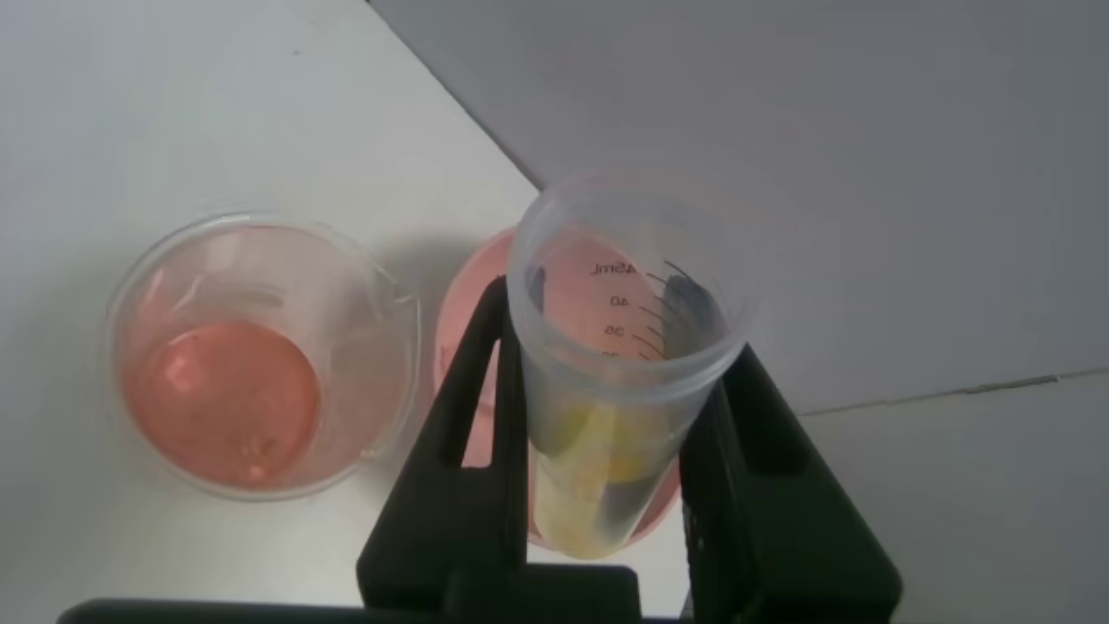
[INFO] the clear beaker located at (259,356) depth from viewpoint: 24.2 cm
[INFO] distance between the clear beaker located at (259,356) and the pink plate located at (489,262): 10.8 cm
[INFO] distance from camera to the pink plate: 25.4 cm
